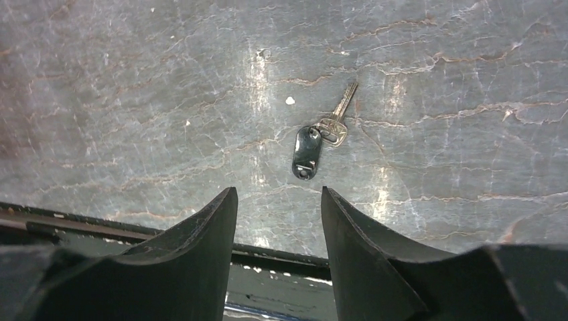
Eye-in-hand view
The keys at (306, 152) sits 0.10 m from the gripper's fingertips.
Measured left/right from the fingertips, the thin silvery key at (338, 117) sits 0.05 m right.
Depth-wise, along the approach, the thin silvery key at (338, 117) lies in front of the fingers by 0.09 m.
